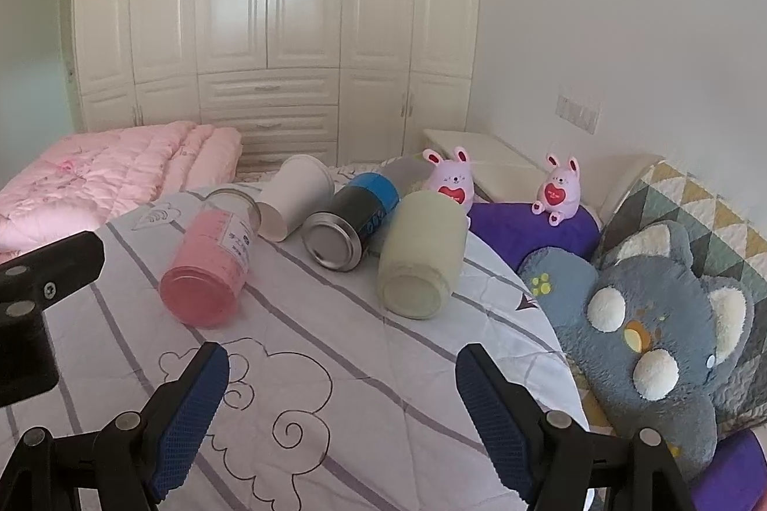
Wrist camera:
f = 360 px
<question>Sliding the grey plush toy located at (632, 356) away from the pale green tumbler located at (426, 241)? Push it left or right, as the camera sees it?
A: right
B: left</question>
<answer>A</answer>
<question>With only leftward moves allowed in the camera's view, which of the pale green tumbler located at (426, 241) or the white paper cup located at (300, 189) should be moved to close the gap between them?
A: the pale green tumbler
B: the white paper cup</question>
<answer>A</answer>
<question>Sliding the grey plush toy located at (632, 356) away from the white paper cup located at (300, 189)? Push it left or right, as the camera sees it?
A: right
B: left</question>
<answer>A</answer>
